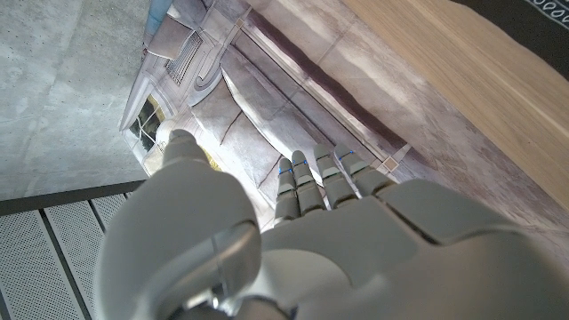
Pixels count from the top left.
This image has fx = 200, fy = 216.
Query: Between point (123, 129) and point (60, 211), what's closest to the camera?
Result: Point (123, 129)
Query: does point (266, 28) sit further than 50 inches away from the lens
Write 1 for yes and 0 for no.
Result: 0
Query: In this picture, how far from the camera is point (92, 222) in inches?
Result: Approximately 45.9 inches
